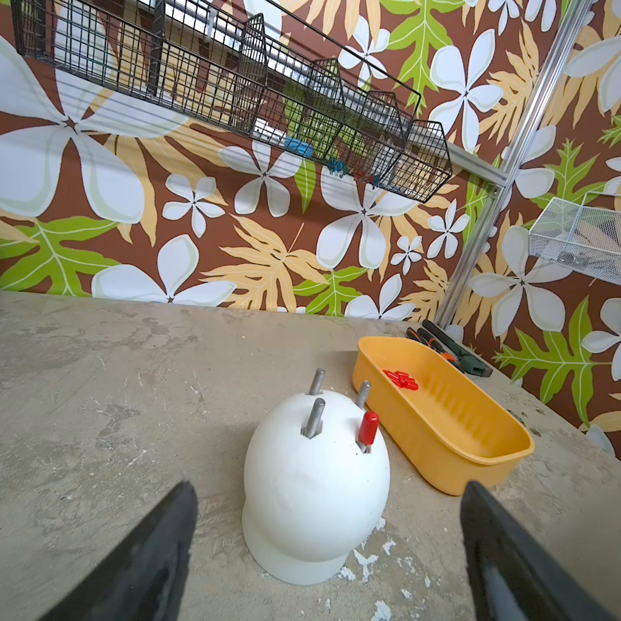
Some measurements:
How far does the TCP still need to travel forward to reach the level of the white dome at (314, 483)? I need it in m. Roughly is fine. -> 0.09 metres
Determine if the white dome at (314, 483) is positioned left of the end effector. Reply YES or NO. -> YES
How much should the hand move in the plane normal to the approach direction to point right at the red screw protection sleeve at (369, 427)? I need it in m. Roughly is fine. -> right 0.03 metres / down 0.10 metres
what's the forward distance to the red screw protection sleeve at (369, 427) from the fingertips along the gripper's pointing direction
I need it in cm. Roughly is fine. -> 12 centimetres
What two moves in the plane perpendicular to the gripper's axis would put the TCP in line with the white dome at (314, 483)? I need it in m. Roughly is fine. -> left 0.01 metres / down 0.12 metres
